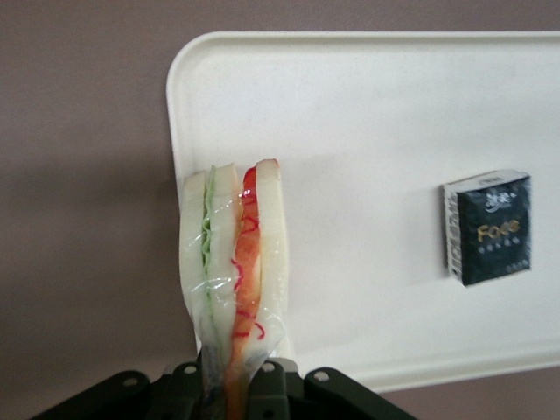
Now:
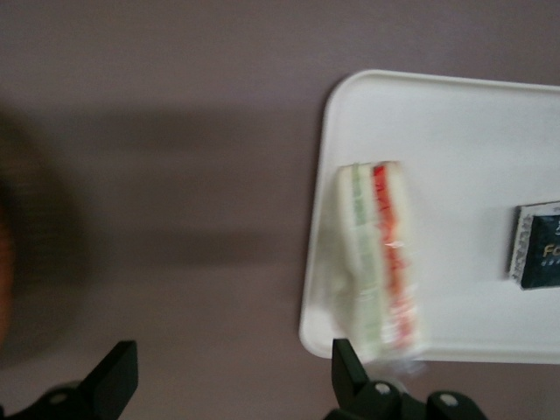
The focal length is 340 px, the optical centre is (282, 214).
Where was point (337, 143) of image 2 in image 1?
[195, 135]
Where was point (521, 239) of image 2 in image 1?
[452, 224]
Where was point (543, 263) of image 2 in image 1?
[481, 250]
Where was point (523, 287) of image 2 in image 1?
[465, 284]
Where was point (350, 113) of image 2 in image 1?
[203, 93]
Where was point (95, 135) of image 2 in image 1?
out of view
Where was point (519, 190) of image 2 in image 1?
[437, 165]
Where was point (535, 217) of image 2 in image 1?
[459, 194]
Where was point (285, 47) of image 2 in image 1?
[97, 16]
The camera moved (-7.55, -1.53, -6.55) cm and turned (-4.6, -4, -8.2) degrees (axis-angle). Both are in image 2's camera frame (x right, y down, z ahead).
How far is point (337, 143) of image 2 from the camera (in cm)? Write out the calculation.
Match in image 1: (195, 135)
Lens distortion: small
Without the rotation = (195, 135) rotated by (4.6, 4, 8.2) degrees = (232, 97)
Disparity in x = 232 − 337 = -105 px
Pixels from centre = 232 − 282 = -50 px
Depth = (focal length × move right − pixels from centre × move ahead) ÷ disparity = (340 × (-7.55) − (-50) × (-6.55)) ÷ (-105) = (-2567 − 327.5) ÷ (-105) = -2894.5 ÷ (-105) = 27.6 cm
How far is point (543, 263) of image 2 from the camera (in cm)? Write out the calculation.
Match in image 1: (481, 250)
Lens distortion: small
Without the rotation = (481, 250) rotated by (4.6, 4, 8.2) degrees = (507, 254)
Disparity in x = 507 − 543 = -36 px
Pixels from centre = 507 − 282 = 225 px
Depth = (focal length × move right − pixels from centre × move ahead) ÷ disparity = (340 × (-7.55) − 225 × (-6.55)) ÷ (-36) = (-2567 − (-1473.75)) ÷ (-36) = -1093.25 ÷ (-36) = 30.4 cm
